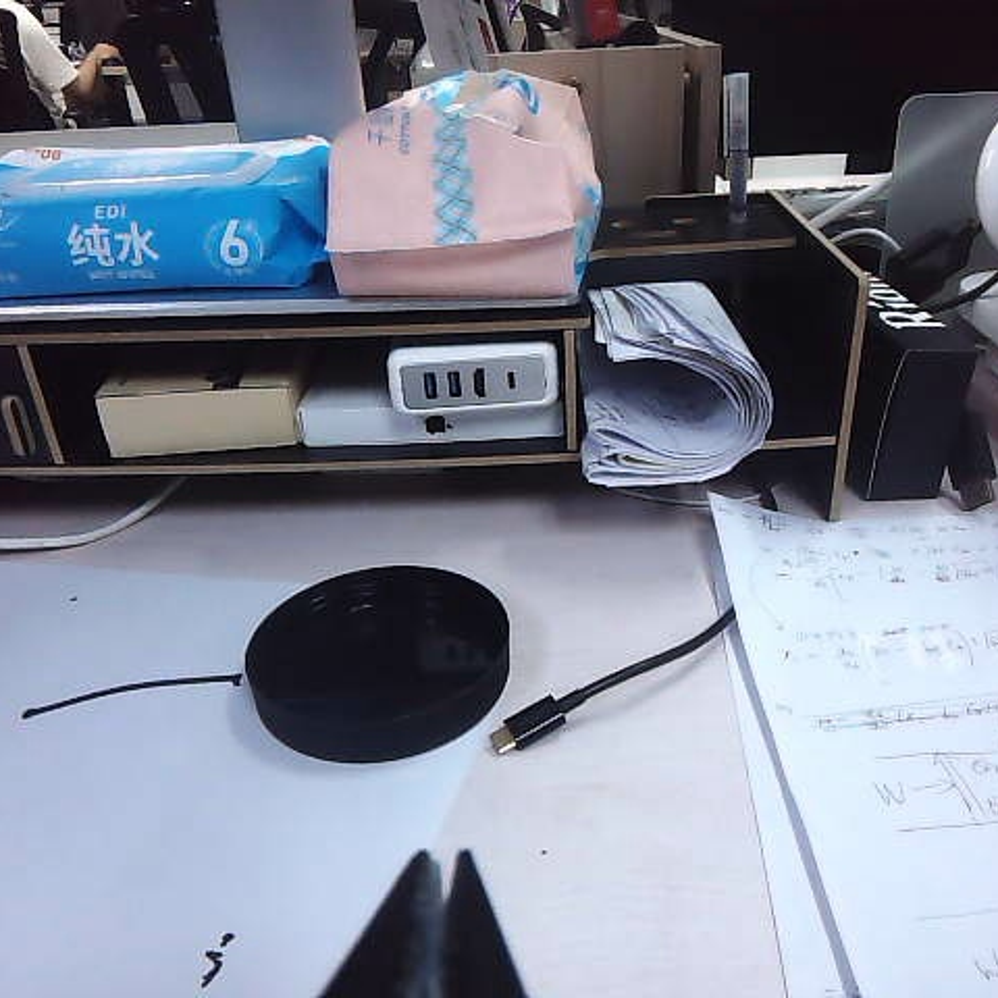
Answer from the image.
Where would the blue wipes pack land, bottom or top, once the image is given a quarter-turn clockwise?
top

Reading the picture downward from its upper edge, which comes last, the blue wipes pack or the flat black round lid?
the flat black round lid

From the camera's view, which side of the blue wipes pack should I push, right or left, to slide it away from the flat black round lid?
right

Taking rightward in the camera view as positive, is the sideways position of the flat black round lid minus that of the gripper positive or negative?
negative

